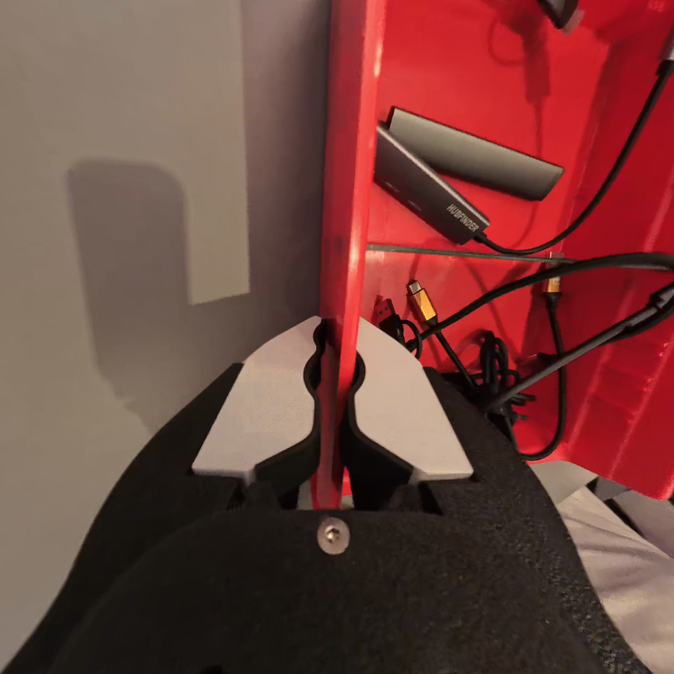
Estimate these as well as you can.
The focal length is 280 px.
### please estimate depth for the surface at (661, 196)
17.2 centimetres

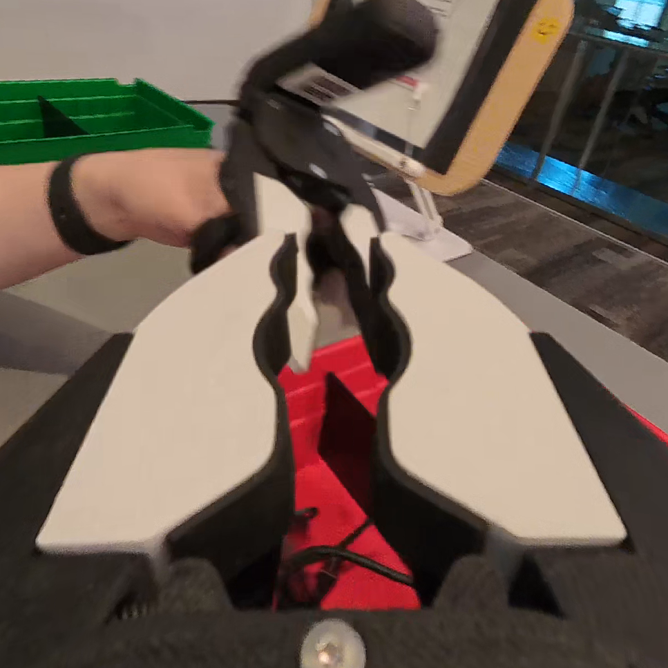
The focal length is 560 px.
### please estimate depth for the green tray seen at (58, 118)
69.0 centimetres

